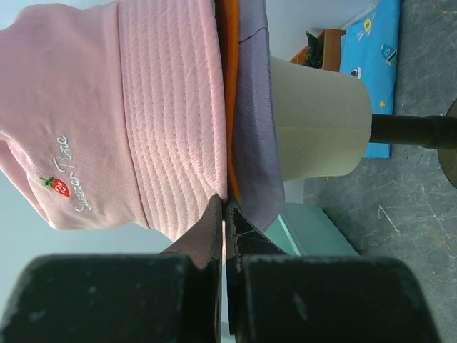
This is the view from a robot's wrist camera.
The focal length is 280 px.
> What lateral offset do the fingertips have to make up to be aligned with the pink hat? In cm, please. Digits only. Positive means right.
-6.4
